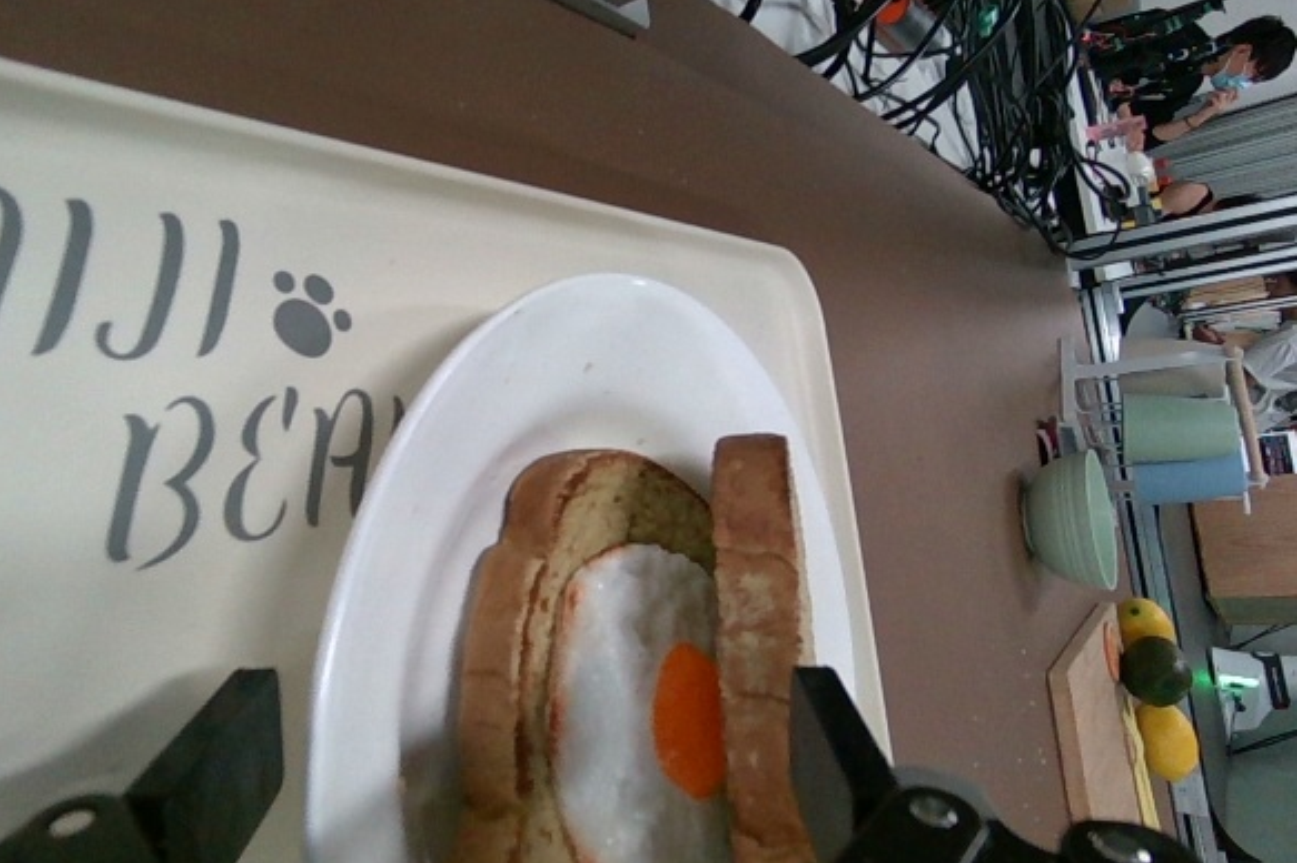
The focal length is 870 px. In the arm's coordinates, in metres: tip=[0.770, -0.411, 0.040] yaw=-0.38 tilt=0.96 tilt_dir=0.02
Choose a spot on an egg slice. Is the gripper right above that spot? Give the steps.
Egg slice: at (641, 706)
Where the gripper would land: (414, 672)
Offset right in the image ≈ 0.049 m
Offset up in the image ≈ -0.012 m
Image right, in the arm's axes = (cos(yaw), sin(yaw)) = (cos(-0.38), sin(-0.38)) = (0.929, -0.371)
Image up, in the arm's axes = (-sin(yaw), cos(yaw)) = (0.371, 0.929)
Move = offset right × image right + offset up × image up = 0.049 × (0.929, -0.371) + (-0.012) × (0.371, 0.929) = (0.041, -0.029) m
Goal = tip + move = (0.770, -0.411) + (0.041, -0.029) = (0.811, -0.440) m
Distance to move = √(0.041² + (-0.029)²) = 0.050 m
Lined up (within 0.02 m)? 0.050 ≥ 0.02, so no
